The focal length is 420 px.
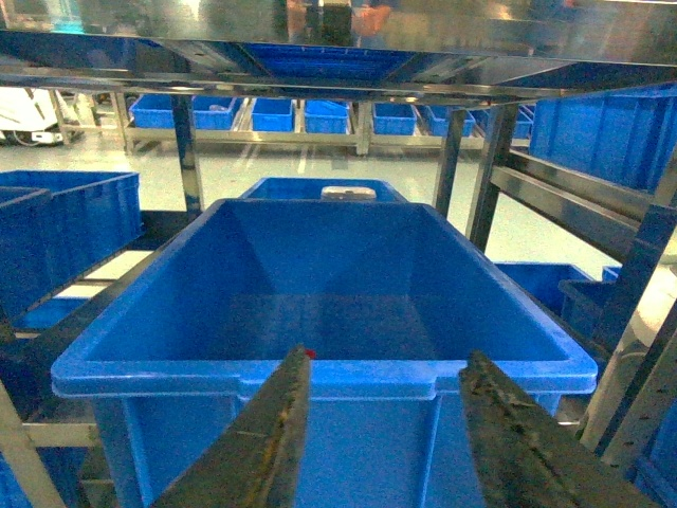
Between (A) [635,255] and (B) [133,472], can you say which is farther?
(A) [635,255]

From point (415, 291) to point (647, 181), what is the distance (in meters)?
0.45

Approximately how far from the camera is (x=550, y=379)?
27.0 centimetres

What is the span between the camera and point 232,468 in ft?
0.21

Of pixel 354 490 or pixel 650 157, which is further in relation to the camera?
pixel 650 157

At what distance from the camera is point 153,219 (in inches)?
44.18

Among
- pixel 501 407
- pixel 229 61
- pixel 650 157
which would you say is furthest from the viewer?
pixel 650 157

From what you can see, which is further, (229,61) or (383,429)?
(229,61)

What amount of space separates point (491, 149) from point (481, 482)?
104.1cm

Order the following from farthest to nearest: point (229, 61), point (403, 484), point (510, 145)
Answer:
point (510, 145) → point (229, 61) → point (403, 484)

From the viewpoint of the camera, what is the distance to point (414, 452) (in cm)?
28.4

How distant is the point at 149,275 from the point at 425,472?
289mm

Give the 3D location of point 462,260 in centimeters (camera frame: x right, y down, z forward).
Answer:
(13.8, -0.2, 51.1)

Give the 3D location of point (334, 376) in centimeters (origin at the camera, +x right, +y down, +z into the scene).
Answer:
(-0.8, 6.9, 25.7)

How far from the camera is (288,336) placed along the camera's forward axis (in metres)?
0.63

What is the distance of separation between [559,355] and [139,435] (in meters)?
0.29

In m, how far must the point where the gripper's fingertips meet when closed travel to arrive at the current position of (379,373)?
0.17

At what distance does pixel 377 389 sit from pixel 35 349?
0.44 metres

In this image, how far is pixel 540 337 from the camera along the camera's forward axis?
0.33 metres

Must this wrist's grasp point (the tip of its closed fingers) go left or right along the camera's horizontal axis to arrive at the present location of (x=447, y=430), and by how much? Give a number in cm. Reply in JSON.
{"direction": "right", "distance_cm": 5.7}

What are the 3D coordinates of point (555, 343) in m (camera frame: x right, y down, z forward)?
(0.152, 0.059, 0.308)

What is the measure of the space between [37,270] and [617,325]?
0.85m

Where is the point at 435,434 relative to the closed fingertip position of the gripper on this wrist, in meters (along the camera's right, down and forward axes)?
(0.048, 0.090, 0.176)

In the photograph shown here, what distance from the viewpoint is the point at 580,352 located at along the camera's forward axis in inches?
11.65

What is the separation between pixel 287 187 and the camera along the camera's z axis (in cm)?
112.0

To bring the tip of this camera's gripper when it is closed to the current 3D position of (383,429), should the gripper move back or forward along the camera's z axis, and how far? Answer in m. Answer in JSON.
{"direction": "forward", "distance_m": 0.171}

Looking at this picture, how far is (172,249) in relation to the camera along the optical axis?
1.489 feet
